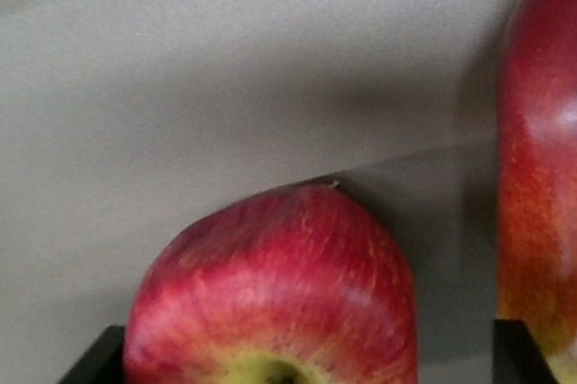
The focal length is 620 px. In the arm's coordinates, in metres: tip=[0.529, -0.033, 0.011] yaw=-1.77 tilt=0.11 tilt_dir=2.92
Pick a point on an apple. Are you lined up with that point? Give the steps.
Apple: pixel (271, 345)
Going straight down, the gripper lands at: (319, 337)
Offset right in the image ≈ -0.006 m
Offset up in the image ≈ 0.024 m
Image right, in the arm's axes = (cos(yaw), sin(yaw)) = (cos(-1.77), sin(-1.77)) = (-0.198, -0.980)
Image up, in the arm's axes = (-sin(yaw), cos(yaw)) = (0.980, -0.198)
Move = offset right * image right + offset up * image up = -0.006 * (-0.198, -0.980) + 0.024 * (0.980, -0.198) = (0.025, 0.001) m
Target = tip + move = (0.529, -0.033) + (0.025, 0.001) = (0.554, -0.032) m
Distance to move = sqrt(0.025^2 + 0.001^2) = 0.025 m
Lined up (within 0.02 m)? 0.025 >= 0.02, so no
